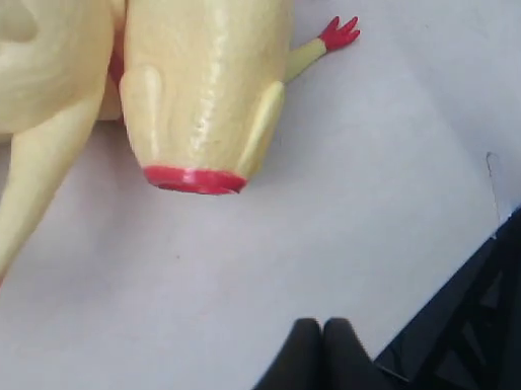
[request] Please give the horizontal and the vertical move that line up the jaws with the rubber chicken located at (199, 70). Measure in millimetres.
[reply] 56 millimeters left, 56 millimeters up
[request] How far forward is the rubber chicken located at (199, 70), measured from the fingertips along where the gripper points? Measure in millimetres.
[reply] ~139 millimeters
